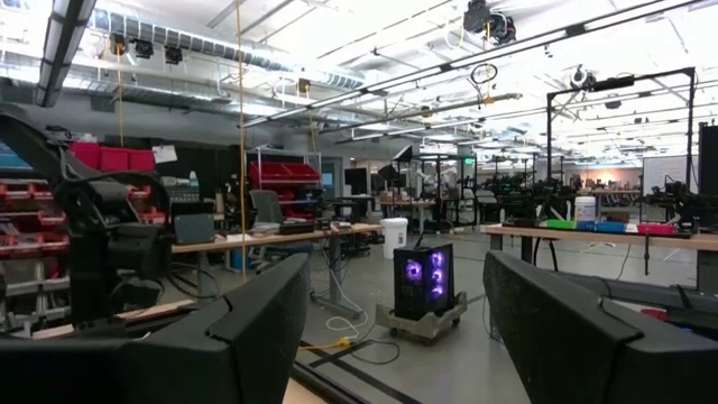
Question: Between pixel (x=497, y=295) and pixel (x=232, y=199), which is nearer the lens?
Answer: pixel (x=497, y=295)

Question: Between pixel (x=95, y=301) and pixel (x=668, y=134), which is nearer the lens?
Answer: pixel (x=95, y=301)

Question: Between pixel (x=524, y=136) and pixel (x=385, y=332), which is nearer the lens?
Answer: pixel (x=385, y=332)

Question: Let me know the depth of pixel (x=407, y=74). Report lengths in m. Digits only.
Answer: 4.33

